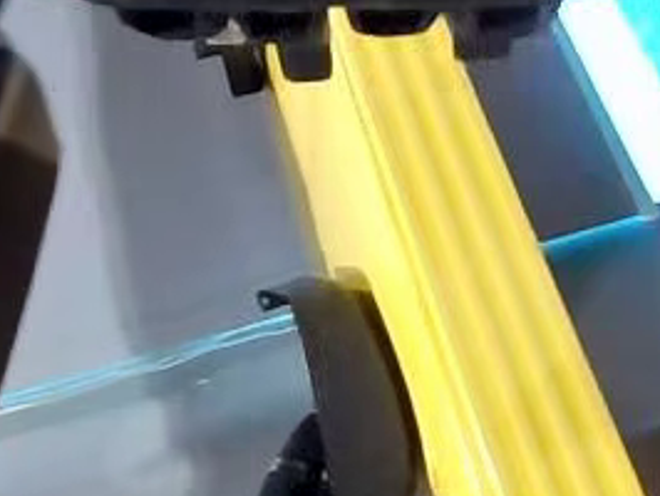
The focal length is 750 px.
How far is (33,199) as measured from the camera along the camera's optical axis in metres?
0.067

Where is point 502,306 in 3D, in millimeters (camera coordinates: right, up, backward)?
(56, -19, -253)

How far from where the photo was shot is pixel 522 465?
0.243m

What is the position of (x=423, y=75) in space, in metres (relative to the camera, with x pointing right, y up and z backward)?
(0.034, 0.062, -0.271)

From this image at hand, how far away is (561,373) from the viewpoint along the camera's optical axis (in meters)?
0.249

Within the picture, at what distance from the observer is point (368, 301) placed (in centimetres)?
35.6

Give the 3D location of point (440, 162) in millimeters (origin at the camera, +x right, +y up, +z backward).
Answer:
(38, 29, -264)

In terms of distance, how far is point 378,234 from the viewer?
29.3 centimetres

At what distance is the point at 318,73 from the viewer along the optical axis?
0.128 m

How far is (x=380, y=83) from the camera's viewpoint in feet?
0.883

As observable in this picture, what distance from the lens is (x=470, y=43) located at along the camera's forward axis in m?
0.101

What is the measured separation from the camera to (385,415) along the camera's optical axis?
33.2 centimetres
